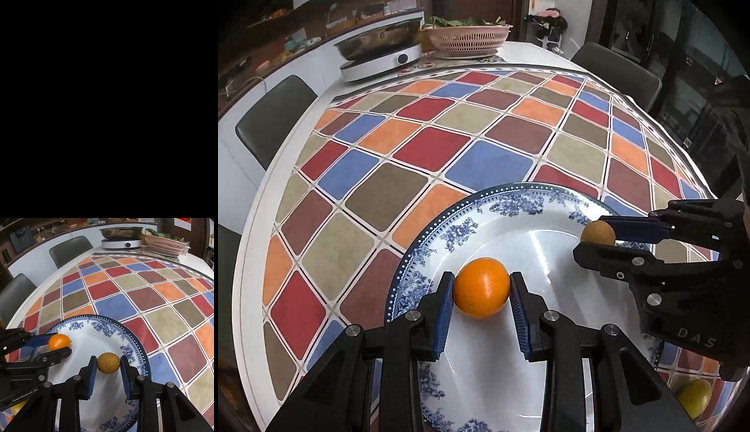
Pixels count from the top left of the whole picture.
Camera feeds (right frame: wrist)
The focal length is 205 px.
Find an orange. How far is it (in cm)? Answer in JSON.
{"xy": [482, 287], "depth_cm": 10.2}
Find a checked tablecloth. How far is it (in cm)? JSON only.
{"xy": [430, 146], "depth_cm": 21.3}
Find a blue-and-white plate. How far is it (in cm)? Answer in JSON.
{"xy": [517, 203], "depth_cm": 16.1}
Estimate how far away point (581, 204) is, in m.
0.16
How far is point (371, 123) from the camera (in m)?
0.25
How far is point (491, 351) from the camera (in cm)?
11.3
